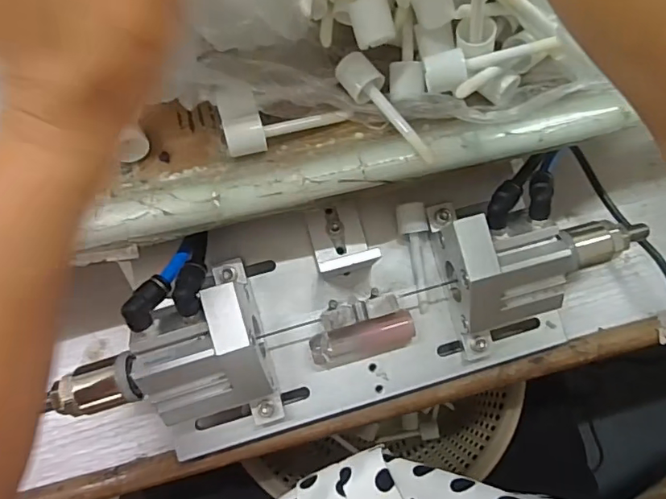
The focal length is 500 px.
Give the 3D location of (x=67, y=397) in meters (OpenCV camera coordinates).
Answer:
(-0.150, 0.084, 0.297)

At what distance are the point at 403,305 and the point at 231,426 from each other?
14.0 cm

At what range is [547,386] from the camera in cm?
59.5

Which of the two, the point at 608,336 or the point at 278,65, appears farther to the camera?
the point at 608,336

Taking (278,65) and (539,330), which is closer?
(278,65)

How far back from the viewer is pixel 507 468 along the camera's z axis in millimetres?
616

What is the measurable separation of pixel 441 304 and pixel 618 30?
0.22m

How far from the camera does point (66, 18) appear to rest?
0.15m

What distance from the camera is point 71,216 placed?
0.19 m

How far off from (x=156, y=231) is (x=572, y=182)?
0.995 feet

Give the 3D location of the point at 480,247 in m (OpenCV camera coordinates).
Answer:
(0.086, -0.001, 0.289)

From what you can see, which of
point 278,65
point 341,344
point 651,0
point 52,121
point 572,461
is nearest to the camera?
point 651,0

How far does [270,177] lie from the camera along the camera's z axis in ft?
0.92

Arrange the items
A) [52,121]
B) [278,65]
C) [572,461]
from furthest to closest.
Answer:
[572,461], [278,65], [52,121]

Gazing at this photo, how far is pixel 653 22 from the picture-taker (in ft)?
0.48

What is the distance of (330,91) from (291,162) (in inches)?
1.84

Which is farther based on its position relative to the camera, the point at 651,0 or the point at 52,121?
the point at 52,121

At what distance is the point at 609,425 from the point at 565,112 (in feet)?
1.29

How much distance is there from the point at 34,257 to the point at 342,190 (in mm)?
151

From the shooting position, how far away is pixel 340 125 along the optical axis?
0.985 ft

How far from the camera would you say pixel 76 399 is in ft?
0.97

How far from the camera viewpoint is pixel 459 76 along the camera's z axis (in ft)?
0.87

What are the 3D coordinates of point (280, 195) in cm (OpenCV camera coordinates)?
(-2.9, -3.0, 28.2)
